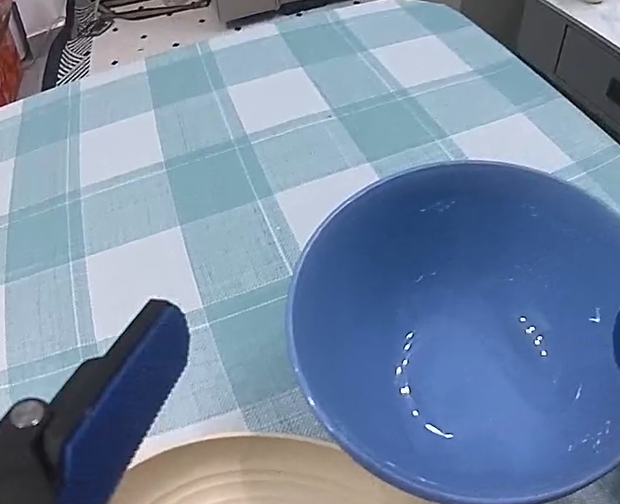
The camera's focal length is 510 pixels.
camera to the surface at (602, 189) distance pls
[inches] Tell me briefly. The estimated depth of the surface at (602, 189) from the camera is 13.6 inches.
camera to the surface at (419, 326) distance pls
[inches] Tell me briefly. The estimated depth of the surface at (419, 326) from the camera is 10.4 inches.
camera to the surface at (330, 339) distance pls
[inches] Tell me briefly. The estimated depth of the surface at (330, 339) from the camera is 8.9 inches.
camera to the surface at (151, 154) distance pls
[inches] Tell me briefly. The estimated depth of the surface at (151, 154) from the camera is 16.3 inches.
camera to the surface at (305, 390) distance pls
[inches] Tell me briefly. The estimated depth of the surface at (305, 390) from the camera is 7.3 inches.
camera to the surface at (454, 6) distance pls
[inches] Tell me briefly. The estimated depth of the surface at (454, 6) from the camera is 35.2 inches.
